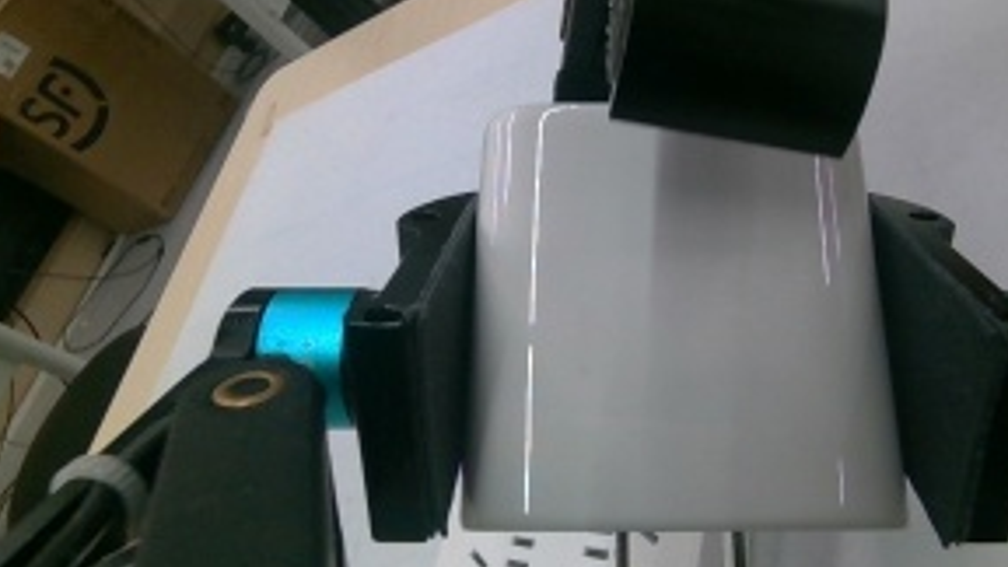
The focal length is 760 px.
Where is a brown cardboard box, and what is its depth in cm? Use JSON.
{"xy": [99, 96], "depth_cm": 226.3}
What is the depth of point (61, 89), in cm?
217.7
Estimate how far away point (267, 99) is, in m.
0.654
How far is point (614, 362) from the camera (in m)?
0.075
